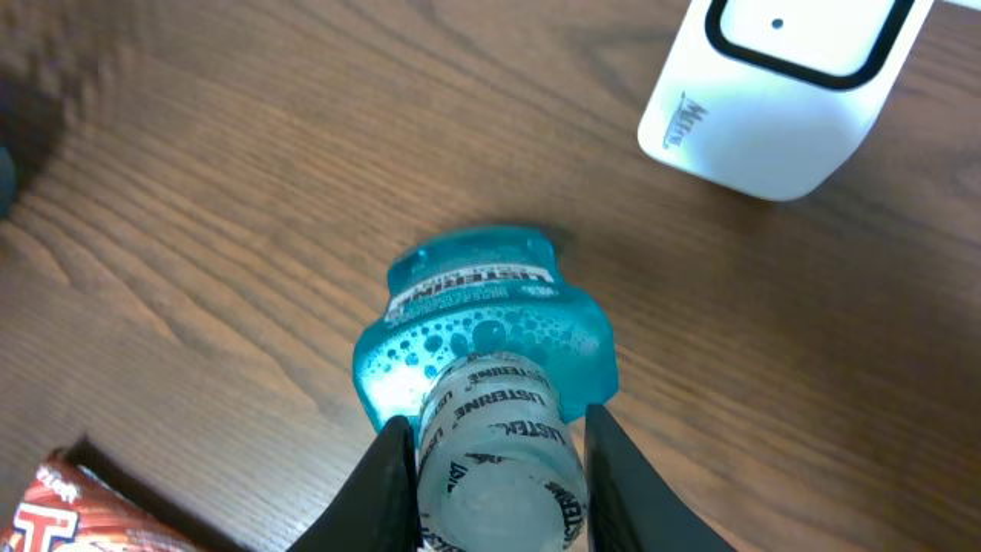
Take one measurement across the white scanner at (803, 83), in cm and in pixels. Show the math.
Actual size ≈ 8.8 cm
Edges: (678, 31), (879, 116)
Apparent size = √((879 - 678)² + (116 - 31)²) = 218 px
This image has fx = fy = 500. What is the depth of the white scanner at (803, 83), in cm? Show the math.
Distance = focal length × actual size / apparent size = 500 × 8.8 / 218 = 20.2 cm
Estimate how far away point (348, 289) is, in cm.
26.1
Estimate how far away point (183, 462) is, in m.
0.244
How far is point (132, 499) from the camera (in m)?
0.241
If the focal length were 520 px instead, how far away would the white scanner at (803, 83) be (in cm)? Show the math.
Distance = focal length × actual size / apparent size = 520 × 8.8 / 218 = 21.0 cm
